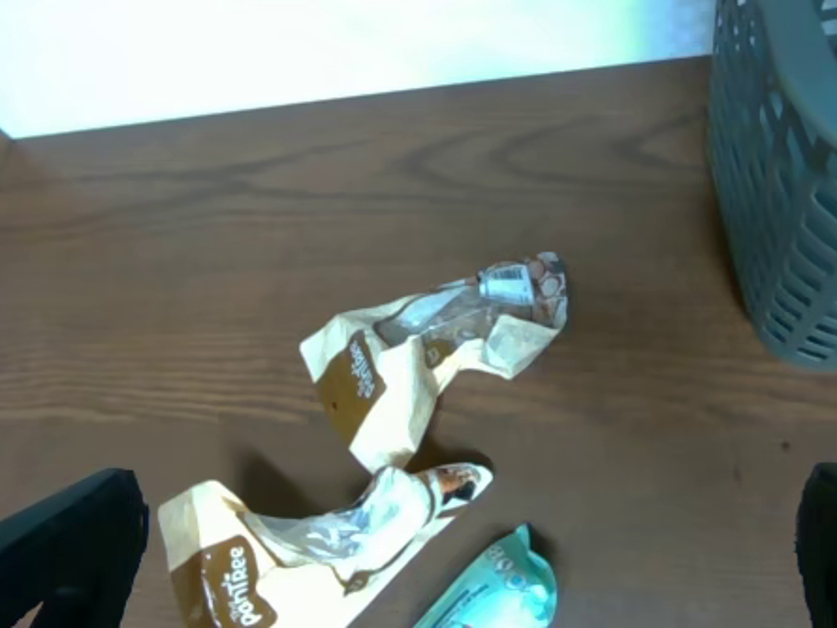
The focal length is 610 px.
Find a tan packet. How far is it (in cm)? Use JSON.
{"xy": [388, 352], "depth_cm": 43.8}
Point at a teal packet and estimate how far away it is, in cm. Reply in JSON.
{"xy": [501, 596], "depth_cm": 35.8}
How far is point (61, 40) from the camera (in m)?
0.614
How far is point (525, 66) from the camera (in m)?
0.603
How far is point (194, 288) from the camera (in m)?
0.578
